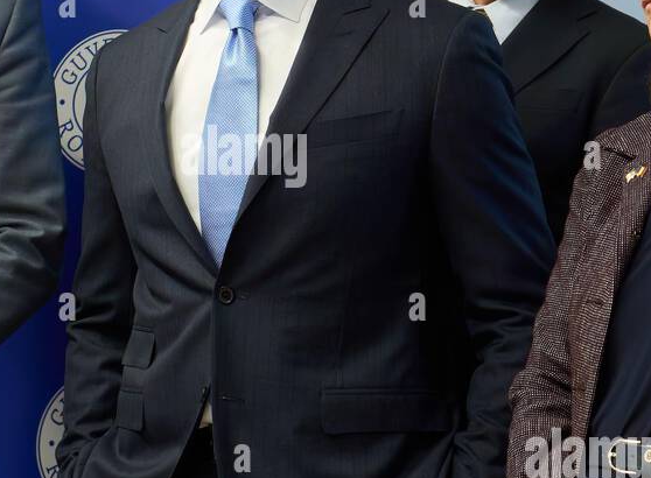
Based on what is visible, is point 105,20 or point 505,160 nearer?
point 505,160

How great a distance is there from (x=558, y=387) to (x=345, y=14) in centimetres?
71

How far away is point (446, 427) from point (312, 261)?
33 centimetres

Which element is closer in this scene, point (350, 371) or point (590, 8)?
point (350, 371)

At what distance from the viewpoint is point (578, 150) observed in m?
3.00

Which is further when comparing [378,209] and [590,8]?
[590,8]

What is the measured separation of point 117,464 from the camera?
8.27 feet

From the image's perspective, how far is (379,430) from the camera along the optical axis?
2.42 m

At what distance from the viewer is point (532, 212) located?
2537 mm

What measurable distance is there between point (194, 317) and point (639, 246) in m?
0.69

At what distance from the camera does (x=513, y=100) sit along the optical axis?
295 cm

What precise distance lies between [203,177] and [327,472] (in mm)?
509

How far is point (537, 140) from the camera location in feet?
9.88

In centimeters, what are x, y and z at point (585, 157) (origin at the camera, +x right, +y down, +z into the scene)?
(45, -14, 278)

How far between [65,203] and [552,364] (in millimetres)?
1078

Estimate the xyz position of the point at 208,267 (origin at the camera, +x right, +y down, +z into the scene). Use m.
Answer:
(-0.18, 0.04, 2.48)

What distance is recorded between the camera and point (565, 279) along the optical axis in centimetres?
237

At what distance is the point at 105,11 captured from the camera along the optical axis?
3220 millimetres

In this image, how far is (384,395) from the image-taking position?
2424 millimetres

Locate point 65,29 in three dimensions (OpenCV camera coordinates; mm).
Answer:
(-530, -428, 3216)

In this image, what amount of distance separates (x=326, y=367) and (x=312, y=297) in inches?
4.3
